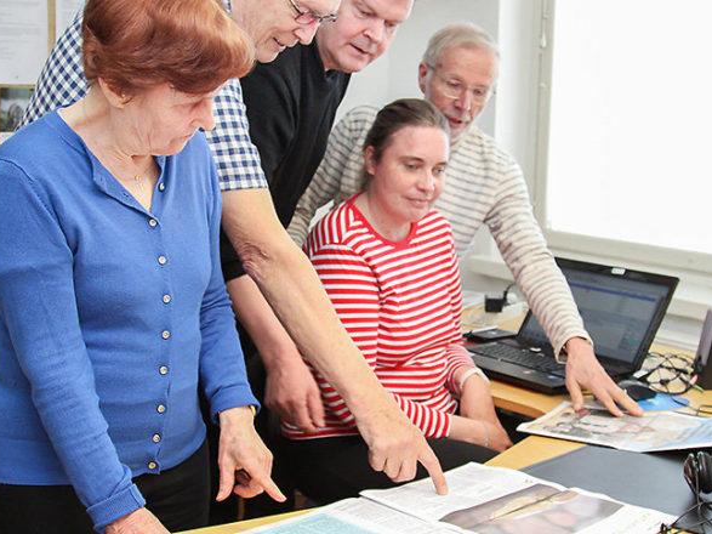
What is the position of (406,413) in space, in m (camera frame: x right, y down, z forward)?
(0.10, 0.29, 1.78)

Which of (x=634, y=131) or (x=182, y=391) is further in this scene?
(x=634, y=131)

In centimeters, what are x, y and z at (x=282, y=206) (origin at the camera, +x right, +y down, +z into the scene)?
(-17, -14, 201)

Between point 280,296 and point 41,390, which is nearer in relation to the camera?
point 41,390

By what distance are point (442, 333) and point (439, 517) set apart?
77cm

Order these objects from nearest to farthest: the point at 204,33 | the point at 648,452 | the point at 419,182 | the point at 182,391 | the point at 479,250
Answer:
the point at 204,33 < the point at 182,391 < the point at 648,452 < the point at 419,182 < the point at 479,250

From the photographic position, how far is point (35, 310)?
42.3 inches

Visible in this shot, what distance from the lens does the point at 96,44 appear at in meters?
1.08

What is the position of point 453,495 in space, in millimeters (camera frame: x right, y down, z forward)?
(146, 344, 1332)

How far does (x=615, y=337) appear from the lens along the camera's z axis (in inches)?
86.5

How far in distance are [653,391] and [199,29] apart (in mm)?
1353

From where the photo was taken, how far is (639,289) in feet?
7.17

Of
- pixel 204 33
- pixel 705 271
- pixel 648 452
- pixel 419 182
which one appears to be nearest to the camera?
pixel 204 33

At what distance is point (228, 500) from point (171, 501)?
0.75m

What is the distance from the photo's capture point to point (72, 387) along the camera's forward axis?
3.59ft

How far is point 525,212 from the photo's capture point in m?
2.30

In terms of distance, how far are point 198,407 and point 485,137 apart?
1315 millimetres

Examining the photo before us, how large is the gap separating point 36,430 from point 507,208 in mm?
1444

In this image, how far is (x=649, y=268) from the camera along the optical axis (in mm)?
2954

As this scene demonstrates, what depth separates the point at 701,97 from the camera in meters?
2.79

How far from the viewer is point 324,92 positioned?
1911mm

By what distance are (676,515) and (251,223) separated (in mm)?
783
